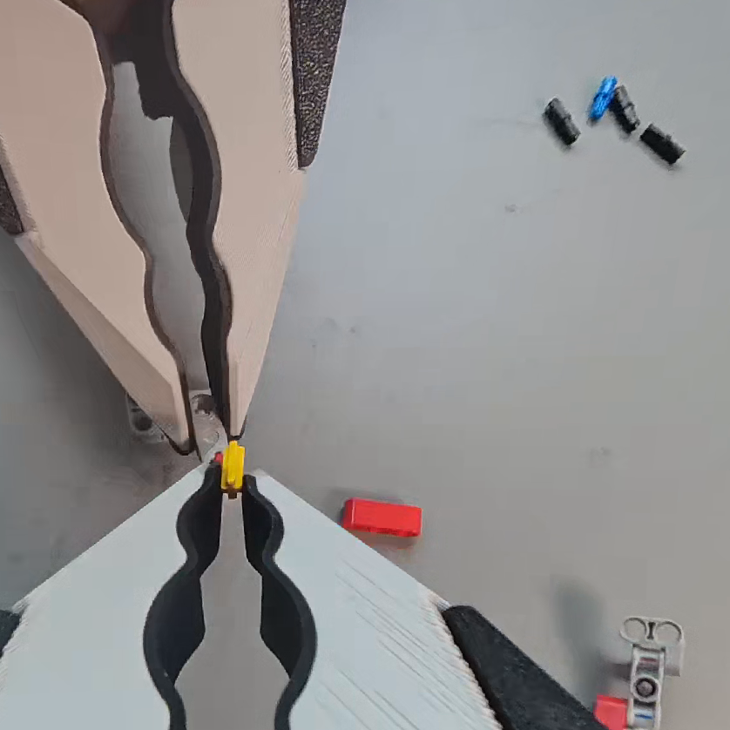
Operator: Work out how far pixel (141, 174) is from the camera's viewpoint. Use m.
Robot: 0.242 m
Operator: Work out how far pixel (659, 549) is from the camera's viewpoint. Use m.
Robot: 0.233 m
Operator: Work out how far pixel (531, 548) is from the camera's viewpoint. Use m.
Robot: 0.220 m
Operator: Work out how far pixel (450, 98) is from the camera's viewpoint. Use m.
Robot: 0.292 m
